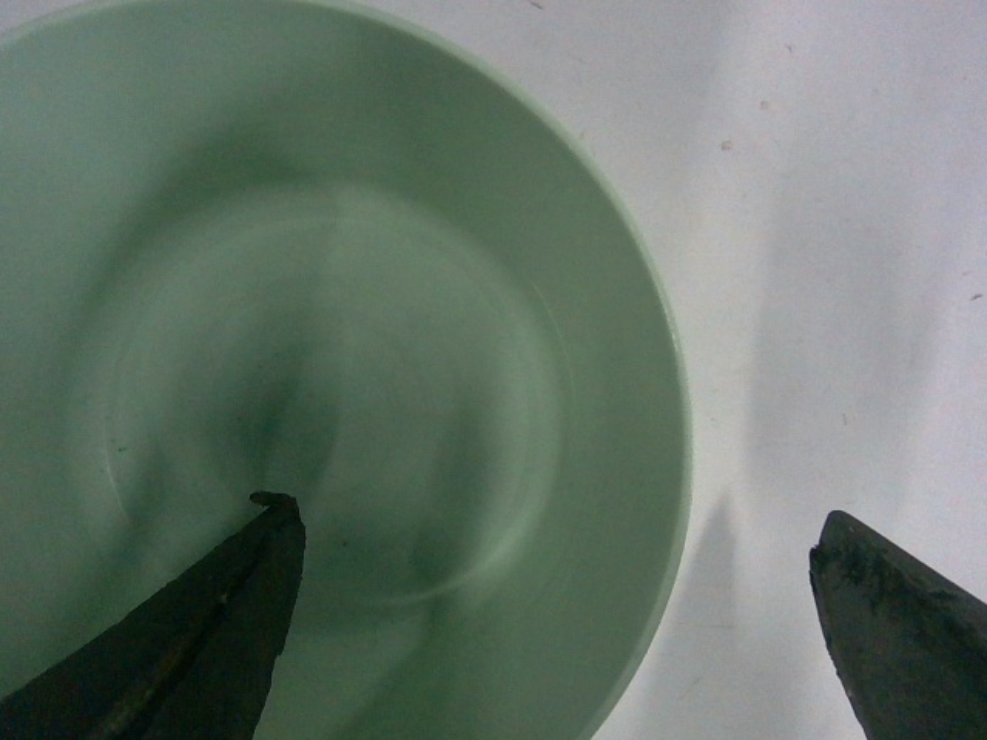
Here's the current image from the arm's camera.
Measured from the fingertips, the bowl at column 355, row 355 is 0.052 m away.
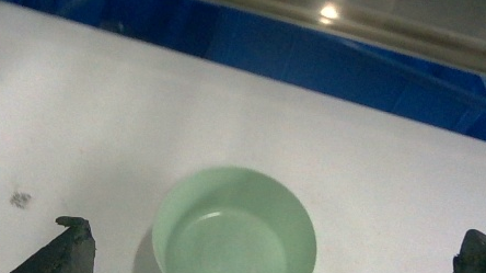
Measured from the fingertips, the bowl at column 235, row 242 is 0.262 m away.
